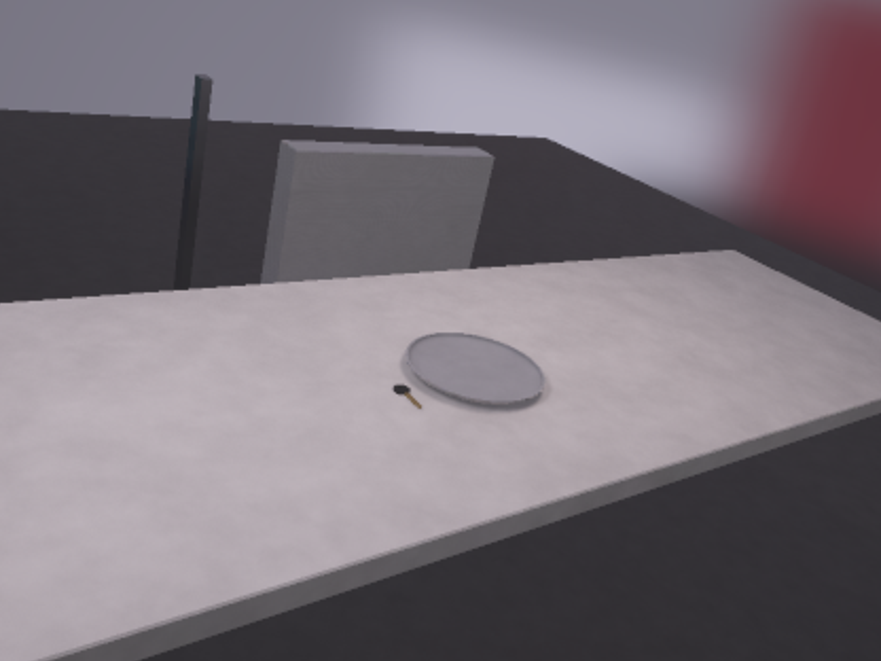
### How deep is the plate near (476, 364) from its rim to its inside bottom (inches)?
0.4 inches

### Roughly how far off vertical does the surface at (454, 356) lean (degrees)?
90°

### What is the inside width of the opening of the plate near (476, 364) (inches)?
6.5 inches

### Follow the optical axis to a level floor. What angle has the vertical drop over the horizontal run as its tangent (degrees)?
24°

